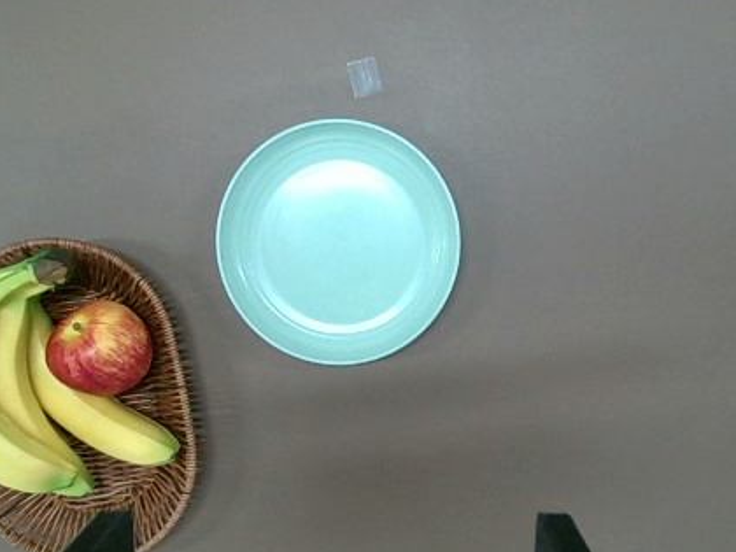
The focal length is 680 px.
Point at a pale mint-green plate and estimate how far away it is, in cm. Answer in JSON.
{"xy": [337, 232], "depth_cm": 56.5}
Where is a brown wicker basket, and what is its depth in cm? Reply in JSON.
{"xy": [37, 524], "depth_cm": 58.5}
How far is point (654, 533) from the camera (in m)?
0.574
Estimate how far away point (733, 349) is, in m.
0.560
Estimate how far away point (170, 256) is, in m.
0.582
